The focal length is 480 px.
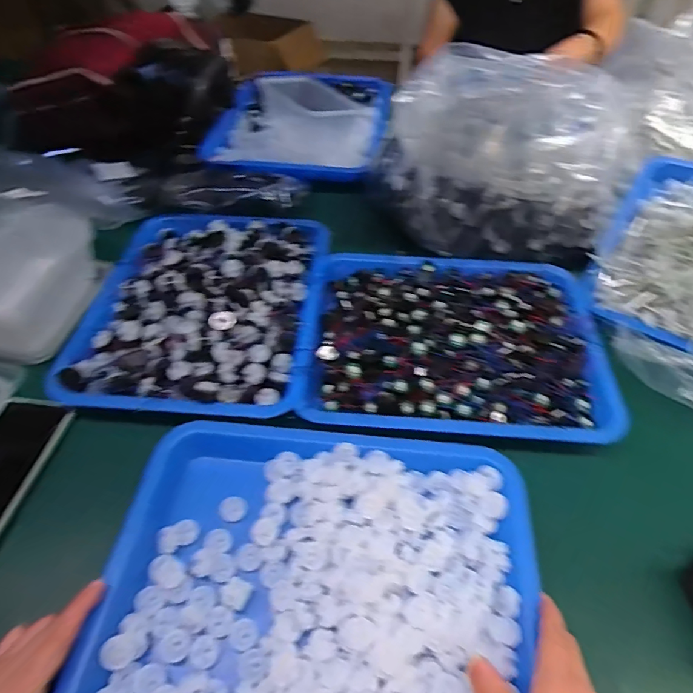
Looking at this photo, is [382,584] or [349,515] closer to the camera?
[382,584]

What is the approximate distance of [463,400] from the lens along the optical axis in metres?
0.471

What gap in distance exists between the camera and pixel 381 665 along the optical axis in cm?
33.5

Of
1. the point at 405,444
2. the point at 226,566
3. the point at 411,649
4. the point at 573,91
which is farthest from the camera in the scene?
the point at 573,91

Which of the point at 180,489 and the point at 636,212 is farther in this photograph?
the point at 636,212

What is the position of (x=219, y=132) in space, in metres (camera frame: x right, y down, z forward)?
(-0.199, -0.335, 0.758)

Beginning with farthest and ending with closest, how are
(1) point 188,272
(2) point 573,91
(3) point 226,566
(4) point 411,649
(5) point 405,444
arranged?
1. (2) point 573,91
2. (1) point 188,272
3. (5) point 405,444
4. (3) point 226,566
5. (4) point 411,649

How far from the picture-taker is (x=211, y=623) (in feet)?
1.187

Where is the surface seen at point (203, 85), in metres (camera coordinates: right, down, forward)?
(-0.222, -0.405, 0.749)

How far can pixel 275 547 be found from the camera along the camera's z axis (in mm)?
393

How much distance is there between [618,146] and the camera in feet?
1.966

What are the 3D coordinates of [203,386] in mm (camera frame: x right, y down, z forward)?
(-135, 38, 458)

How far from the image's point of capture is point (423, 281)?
0.564 metres

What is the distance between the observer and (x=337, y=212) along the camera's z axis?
2.294 feet

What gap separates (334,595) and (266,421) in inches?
6.42

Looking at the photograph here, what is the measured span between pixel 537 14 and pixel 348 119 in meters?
0.720

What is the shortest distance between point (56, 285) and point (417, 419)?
0.390 meters

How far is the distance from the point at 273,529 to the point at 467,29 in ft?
4.186

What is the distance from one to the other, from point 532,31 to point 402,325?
1079mm

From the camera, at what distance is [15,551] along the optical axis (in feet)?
1.480

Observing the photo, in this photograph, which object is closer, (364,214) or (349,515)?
(349,515)

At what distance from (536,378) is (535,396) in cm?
2.3

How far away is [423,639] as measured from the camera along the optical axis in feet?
1.126
